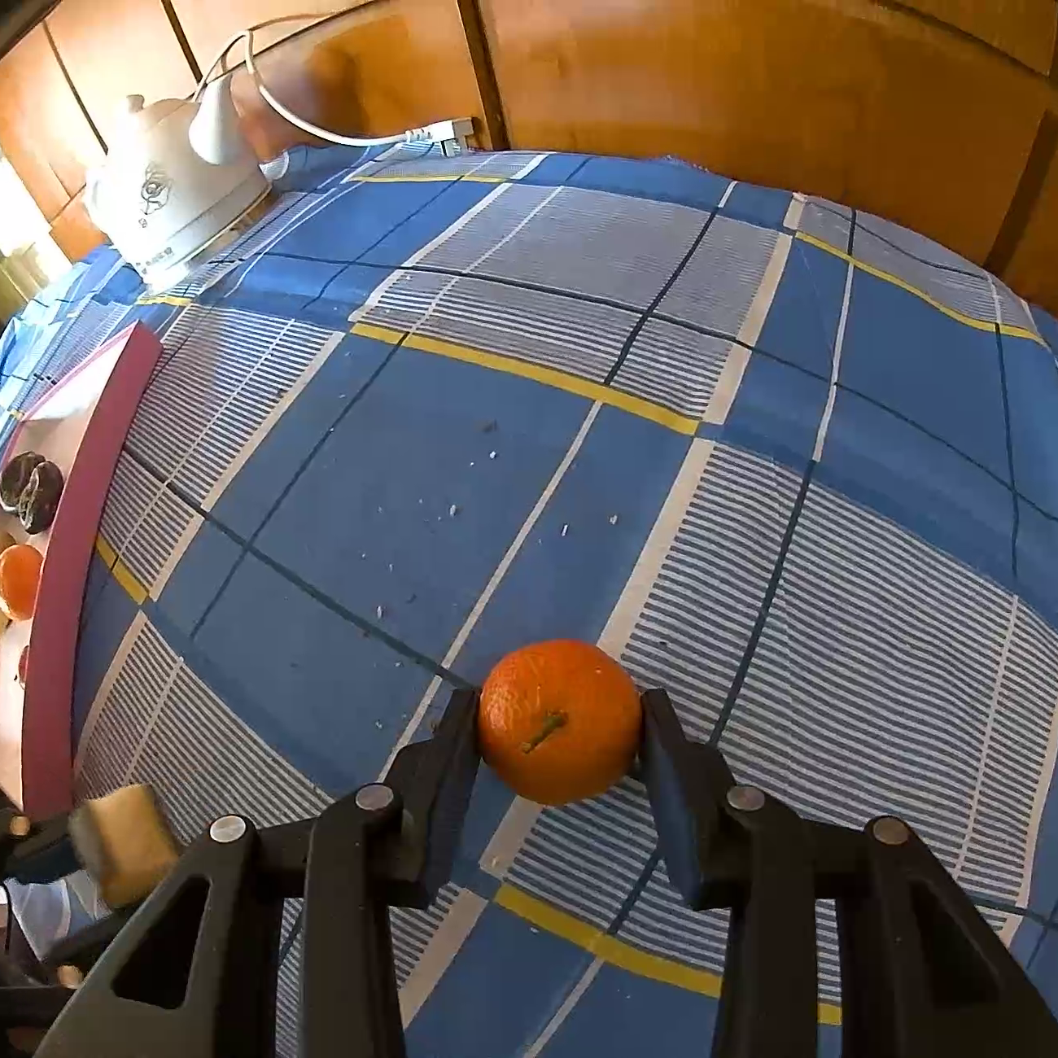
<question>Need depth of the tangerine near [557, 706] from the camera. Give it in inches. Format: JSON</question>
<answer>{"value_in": 4.0}</answer>
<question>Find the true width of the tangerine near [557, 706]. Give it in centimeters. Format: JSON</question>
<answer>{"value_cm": 3.6}</answer>
